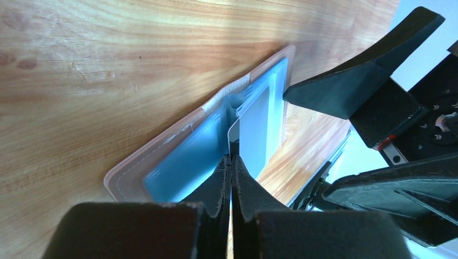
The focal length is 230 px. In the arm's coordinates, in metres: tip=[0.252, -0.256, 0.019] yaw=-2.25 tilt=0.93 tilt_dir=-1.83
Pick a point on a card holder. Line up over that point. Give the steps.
Card holder: pixel (126, 179)
Going straight down, the gripper lands at: (212, 149)
Offset right in the picture: about -0.061 m
Offset up in the picture: about 0.020 m (as if seen from straight overhead; perspective puts the point's pixel below the landing spot)
Picture right, in the arm's axes = (cos(yaw), sin(yaw)) = (cos(-2.25), sin(-2.25)) = (-0.628, -0.778)
Picture up, in the arm's axes = (-sin(yaw), cos(yaw)) = (0.778, -0.628)
Move = offset right * picture right + offset up * picture up = -0.061 * (-0.628, -0.778) + 0.020 * (0.778, -0.628) = (0.054, 0.035) m
Goal = tip + move = (0.252, -0.256) + (0.054, 0.035) = (0.306, -0.221) m
Length of the move = sqrt(0.054^2 + 0.035^2) = 0.064 m
Lined up already (within 0.02 m)? 0.064 >= 0.02, so no
